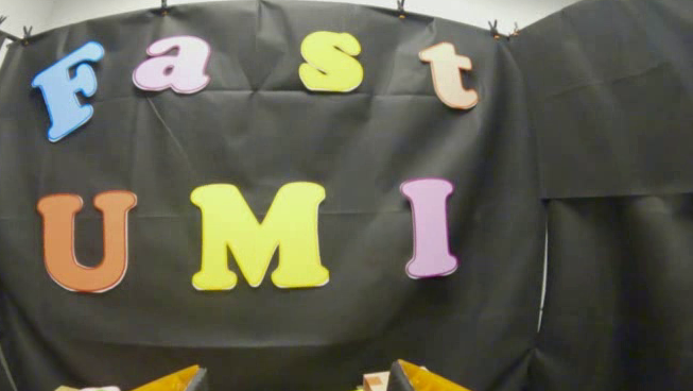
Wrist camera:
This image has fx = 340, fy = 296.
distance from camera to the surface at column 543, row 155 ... 1.076 m
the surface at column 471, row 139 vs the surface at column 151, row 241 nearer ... the surface at column 151, row 241
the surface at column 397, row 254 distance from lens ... 0.939 m
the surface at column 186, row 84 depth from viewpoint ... 0.862 m
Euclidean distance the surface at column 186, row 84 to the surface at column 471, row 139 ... 0.889 m
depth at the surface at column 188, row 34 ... 0.892 m
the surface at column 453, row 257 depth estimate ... 0.987 m
